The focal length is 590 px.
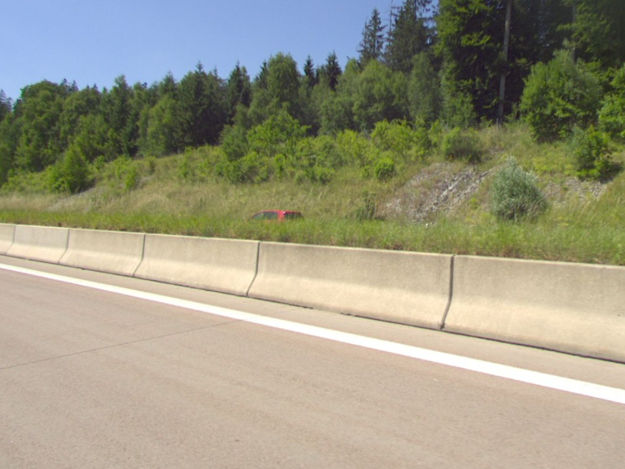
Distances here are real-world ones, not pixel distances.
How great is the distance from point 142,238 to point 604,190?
2778 cm

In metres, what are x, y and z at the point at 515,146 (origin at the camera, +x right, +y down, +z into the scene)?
(15.45, -6.46, 43.14)

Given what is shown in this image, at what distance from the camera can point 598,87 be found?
38.0m

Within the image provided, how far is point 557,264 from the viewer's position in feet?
18.8

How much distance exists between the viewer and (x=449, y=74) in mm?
60712

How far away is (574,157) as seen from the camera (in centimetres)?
3622

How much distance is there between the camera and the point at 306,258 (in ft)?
27.1

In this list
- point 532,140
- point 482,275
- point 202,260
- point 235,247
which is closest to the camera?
point 482,275

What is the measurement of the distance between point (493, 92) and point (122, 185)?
159 ft

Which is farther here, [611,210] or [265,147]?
[265,147]

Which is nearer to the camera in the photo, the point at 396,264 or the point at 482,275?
the point at 482,275

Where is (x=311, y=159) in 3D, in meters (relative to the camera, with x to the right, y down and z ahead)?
(0.02, -6.62, 53.60)

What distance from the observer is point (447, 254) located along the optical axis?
21.7 ft

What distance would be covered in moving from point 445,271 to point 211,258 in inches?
181

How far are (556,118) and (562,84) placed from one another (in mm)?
2405

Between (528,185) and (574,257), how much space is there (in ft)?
88.2

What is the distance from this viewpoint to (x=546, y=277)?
18.9ft

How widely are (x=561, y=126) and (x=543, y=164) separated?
543cm

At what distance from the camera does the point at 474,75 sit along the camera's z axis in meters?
57.9

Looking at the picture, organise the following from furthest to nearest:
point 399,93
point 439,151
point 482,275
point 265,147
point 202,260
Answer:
point 399,93 > point 265,147 > point 439,151 > point 202,260 > point 482,275

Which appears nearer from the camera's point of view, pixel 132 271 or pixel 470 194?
pixel 132 271

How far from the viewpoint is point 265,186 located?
52.0m

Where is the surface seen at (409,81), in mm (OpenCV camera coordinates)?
(12506, -19224, 73990)
